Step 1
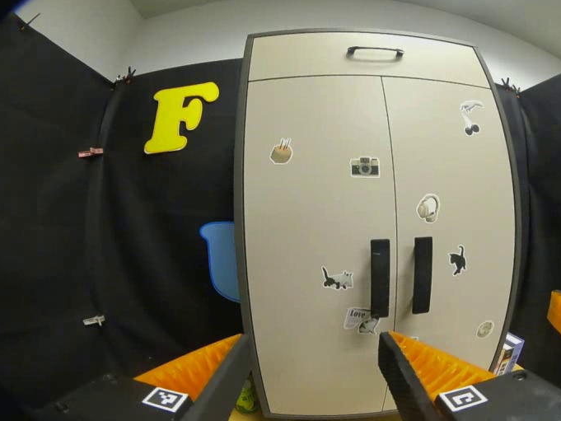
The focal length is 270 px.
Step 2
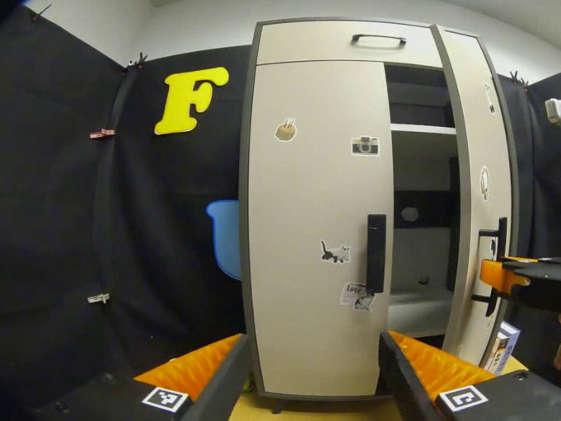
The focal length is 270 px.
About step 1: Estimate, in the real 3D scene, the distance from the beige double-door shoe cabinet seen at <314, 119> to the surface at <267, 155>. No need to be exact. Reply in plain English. I get 108 millimeters.
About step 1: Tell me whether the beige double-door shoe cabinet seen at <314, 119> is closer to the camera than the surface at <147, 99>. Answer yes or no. Yes
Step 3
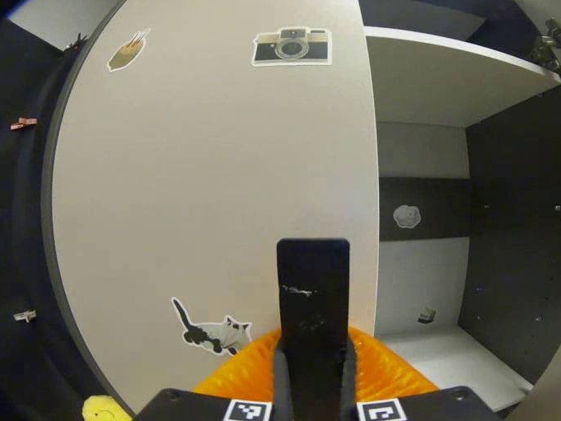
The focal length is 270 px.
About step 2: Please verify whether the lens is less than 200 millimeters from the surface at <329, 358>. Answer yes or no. No
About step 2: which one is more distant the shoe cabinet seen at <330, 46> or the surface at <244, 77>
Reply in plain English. I'd go with the surface at <244, 77>.
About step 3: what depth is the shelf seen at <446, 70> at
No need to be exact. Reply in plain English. 210 millimeters, roughly.
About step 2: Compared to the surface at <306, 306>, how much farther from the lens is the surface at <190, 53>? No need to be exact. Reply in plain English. 417 millimeters farther.
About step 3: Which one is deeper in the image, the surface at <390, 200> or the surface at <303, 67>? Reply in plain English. The surface at <390, 200>, it's more distant.
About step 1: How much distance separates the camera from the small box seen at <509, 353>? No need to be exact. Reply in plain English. It's 353 millimeters away.
